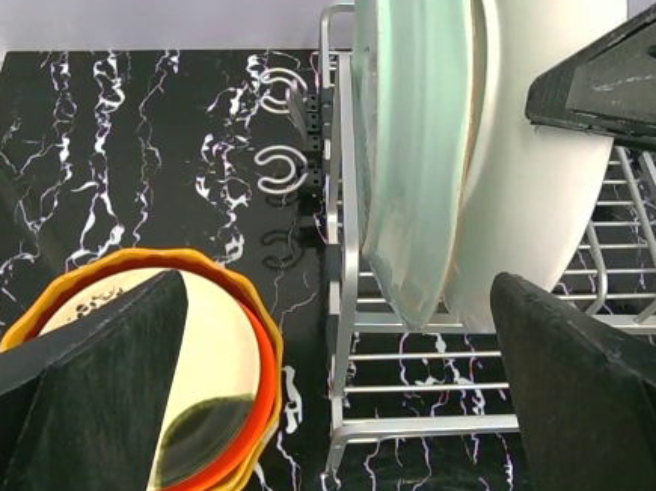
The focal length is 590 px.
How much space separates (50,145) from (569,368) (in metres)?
0.585

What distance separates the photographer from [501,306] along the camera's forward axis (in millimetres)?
141

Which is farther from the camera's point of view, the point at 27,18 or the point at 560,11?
the point at 27,18

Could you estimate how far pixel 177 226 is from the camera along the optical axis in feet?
1.770

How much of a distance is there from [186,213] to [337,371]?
268mm

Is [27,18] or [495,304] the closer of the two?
[495,304]

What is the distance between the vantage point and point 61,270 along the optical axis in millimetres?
511

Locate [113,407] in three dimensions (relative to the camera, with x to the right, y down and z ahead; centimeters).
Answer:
(-3.7, 2.8, 10.5)

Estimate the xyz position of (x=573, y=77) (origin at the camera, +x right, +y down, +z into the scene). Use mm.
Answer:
(71, -48, 163)

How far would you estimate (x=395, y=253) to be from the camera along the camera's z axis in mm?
214

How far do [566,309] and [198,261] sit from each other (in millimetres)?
366

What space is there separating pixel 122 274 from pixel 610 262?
42.8 centimetres

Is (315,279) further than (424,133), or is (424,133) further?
(315,279)

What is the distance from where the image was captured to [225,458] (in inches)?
14.74

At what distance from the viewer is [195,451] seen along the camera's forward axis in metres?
0.378

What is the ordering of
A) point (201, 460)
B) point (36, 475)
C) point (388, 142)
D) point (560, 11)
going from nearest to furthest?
point (36, 475), point (560, 11), point (388, 142), point (201, 460)

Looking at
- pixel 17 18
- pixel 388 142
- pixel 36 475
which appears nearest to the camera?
pixel 36 475

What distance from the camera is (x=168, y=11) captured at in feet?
2.005

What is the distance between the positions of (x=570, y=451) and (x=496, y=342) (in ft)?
1.357

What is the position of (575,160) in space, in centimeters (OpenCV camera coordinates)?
(7.5, -2.6, 17.4)

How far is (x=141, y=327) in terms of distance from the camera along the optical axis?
11.8 cm

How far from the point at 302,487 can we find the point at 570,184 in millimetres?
335

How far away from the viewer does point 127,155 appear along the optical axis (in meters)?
0.577
